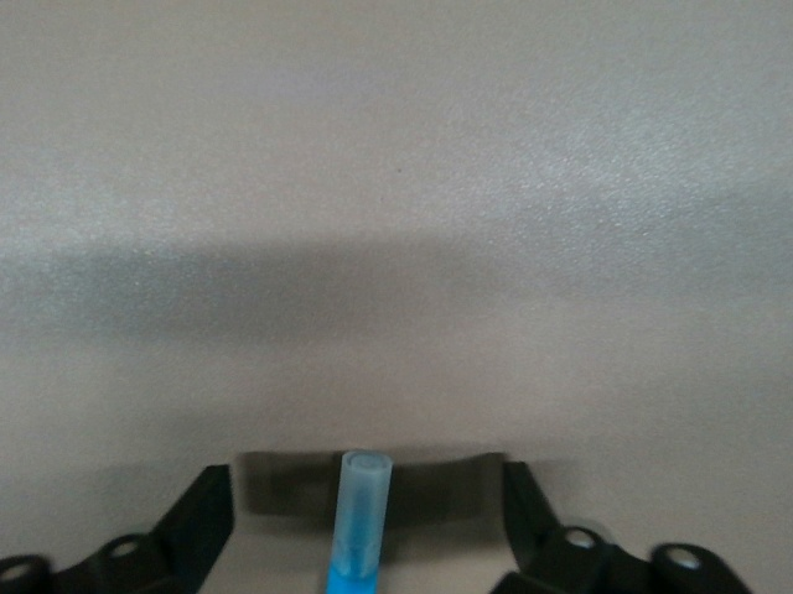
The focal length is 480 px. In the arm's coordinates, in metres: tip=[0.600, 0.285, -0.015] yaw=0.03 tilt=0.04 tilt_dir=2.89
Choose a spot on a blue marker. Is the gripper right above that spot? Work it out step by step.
Blue marker: pixel (356, 520)
Spot straight below the gripper: (367, 473)
Error right in the picture ≈ -0.002 m
Error up in the picture ≈ -0.003 m
Picture right, in the arm's axes = (cos(yaw), sin(yaw)) = (cos(0.03), sin(0.03)) = (1.000, 0.030)
Picture up, in the arm's axes = (-sin(yaw), cos(yaw)) = (-0.030, 1.000)
Move = error right × picture right + error up × picture up = -0.002 × (1.000, 0.030) + (-0.003) × (-0.030, 1.000) = (-0.002, -0.003) m
New position = tip + move = (0.600, 0.285) + (-0.002, -0.003) = (0.598, 0.282) m
Distance to move = √((-0.002)² + (-0.003)²) = 0.004 m
Lined up (within 0.02 m)? 0.004 < 0.02, so yes
